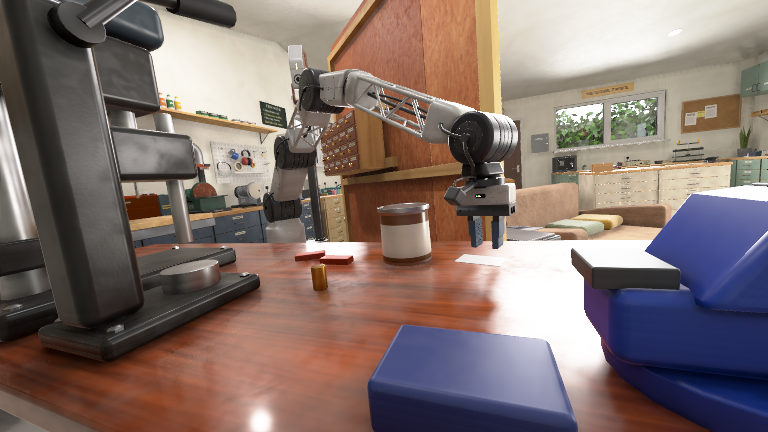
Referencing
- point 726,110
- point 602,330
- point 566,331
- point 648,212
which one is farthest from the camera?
point 726,110

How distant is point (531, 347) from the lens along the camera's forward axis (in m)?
0.202

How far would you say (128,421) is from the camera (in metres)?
0.219

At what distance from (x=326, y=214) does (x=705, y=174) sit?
15.182 ft

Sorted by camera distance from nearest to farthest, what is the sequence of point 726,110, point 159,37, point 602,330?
1. point 602,330
2. point 159,37
3. point 726,110

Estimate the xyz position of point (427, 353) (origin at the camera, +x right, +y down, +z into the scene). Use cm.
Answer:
(3.2, 10.1, 20.6)

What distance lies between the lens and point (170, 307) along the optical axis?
37.2cm

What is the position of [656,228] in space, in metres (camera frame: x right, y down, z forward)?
(2.152, 0.099, 2.200)

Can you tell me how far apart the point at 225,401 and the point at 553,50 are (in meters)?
5.562

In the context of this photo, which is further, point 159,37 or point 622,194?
point 622,194

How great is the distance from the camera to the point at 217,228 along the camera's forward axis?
2.358 meters

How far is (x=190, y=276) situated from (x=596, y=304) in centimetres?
50.7

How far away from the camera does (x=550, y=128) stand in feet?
18.444

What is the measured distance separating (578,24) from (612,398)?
16.709ft

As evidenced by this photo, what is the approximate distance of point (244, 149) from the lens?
11.118ft

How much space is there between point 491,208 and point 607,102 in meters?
6.597

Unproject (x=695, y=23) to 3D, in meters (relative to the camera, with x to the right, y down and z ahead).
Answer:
(4.201, -2.596, 3.758)

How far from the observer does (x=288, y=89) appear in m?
4.225

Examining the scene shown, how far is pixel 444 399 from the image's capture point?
0.165m

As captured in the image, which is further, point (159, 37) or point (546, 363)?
point (159, 37)

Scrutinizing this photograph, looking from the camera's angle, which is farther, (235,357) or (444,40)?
(444,40)

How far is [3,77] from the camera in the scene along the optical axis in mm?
294

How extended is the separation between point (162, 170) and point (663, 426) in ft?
1.884
